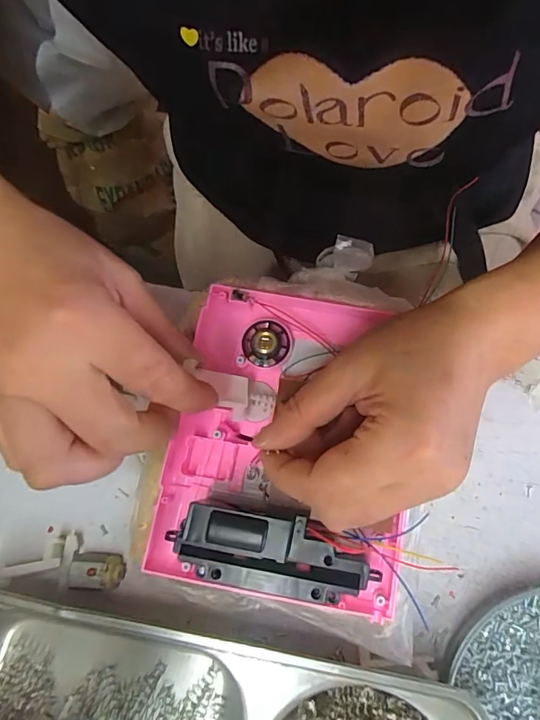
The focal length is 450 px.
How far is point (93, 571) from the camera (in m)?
0.255
